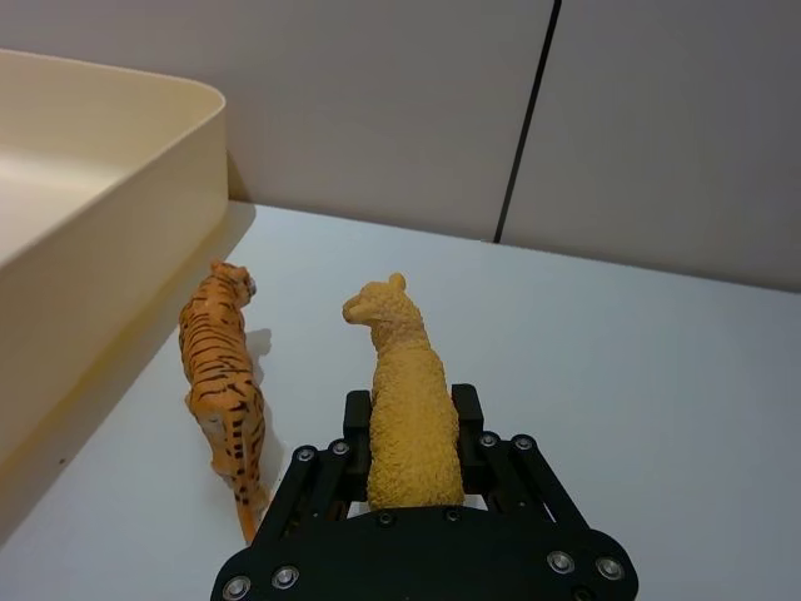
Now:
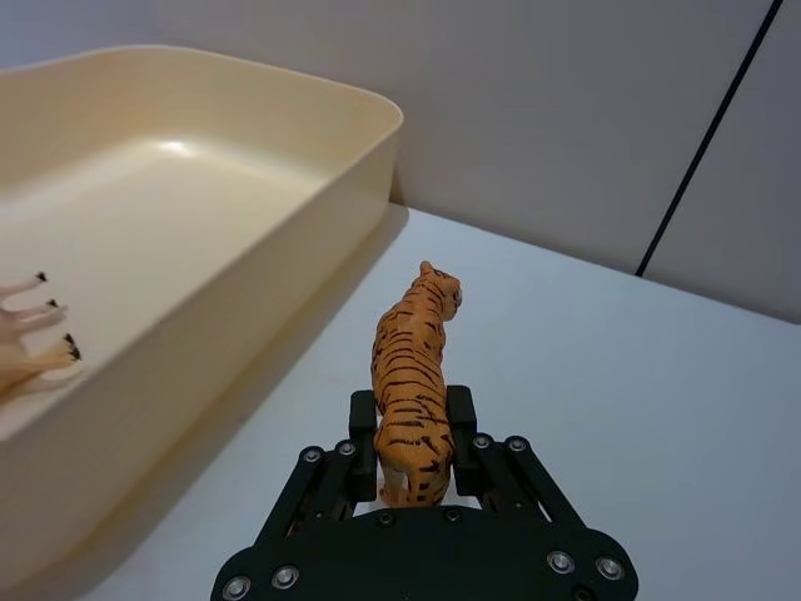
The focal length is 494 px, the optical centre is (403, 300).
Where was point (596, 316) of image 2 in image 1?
[458, 287]
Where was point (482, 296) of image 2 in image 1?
[341, 284]
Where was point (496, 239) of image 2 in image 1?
[350, 225]
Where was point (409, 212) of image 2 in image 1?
[256, 209]
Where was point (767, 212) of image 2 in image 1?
[595, 166]
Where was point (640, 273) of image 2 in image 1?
[497, 240]
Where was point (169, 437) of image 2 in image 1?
out of view
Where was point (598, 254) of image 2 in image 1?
[454, 227]
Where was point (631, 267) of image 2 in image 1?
[487, 235]
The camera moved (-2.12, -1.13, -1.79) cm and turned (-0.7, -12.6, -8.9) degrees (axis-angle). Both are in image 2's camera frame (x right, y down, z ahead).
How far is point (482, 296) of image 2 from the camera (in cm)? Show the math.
Same point in image 1: (341, 284)
Lens distortion: small
Without the rotation = (341, 284) rotated by (0.7, 12.6, 8.9) degrees = (453, 277)
Parallax in x = 453 - 482 = -29 px
Pixels from centre = 453 - 403 = 50 px
Depth = (focal length · move right - pixels from centre · move ahead) / parallax = (494 · (-2.12) - 50 · (-1.79)) / (-29) = (-1047.28 - (-89.5)) / (-29) = -957.78 / (-29) = 33.0 cm
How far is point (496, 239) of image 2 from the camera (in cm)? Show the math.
Same point in image 1: (350, 225)
Lens distortion: small
Without the rotation = (350, 225) rotated by (0.7, 12.6, 8.9) degrees = (471, 220)
Parallax in x = 471 - 496 = -25 px
Pixels from centre = 471 - 403 = 68 px
Depth = (focal length · move right - pixels from centre · move ahead) / parallax = (494 · (-2.12) - 68 · (-1.79)) / (-25) = (-1047.28 - (-121.72)) / (-25) = -925.56 / (-25) = 37.0 cm
